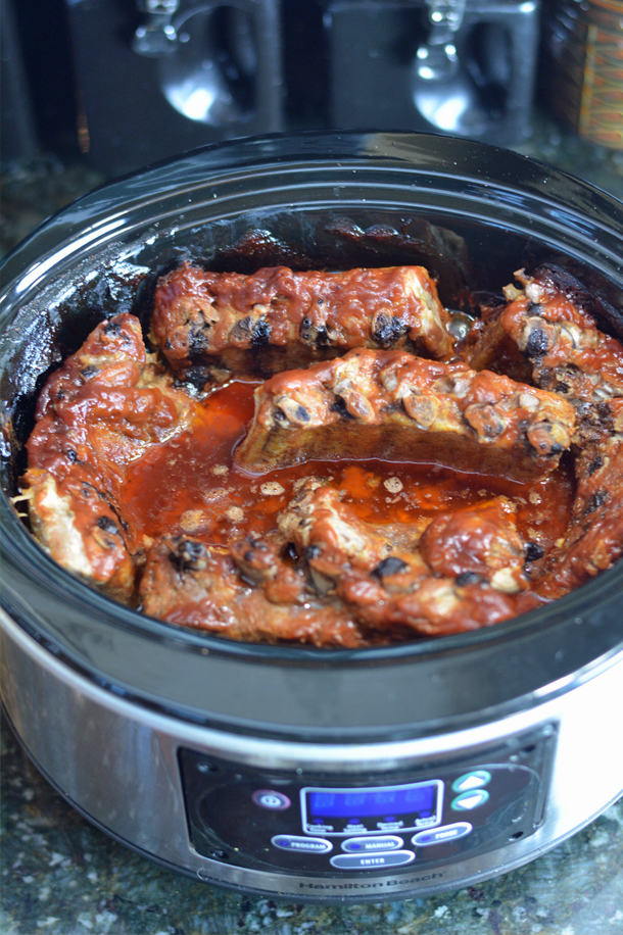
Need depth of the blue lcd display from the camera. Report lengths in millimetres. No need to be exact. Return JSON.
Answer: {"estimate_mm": 484}
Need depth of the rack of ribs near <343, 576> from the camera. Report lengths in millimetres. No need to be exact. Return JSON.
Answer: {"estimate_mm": 530}
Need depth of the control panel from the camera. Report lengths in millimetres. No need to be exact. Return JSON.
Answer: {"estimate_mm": 488}
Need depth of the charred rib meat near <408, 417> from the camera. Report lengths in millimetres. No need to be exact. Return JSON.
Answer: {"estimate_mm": 600}
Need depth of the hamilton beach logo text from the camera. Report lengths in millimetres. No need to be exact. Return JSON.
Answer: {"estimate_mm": 530}
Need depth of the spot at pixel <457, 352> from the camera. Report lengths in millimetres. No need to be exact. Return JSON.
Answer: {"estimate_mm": 686}
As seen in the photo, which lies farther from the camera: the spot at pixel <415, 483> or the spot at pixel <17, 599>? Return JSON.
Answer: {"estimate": "spot at pixel <415, 483>"}
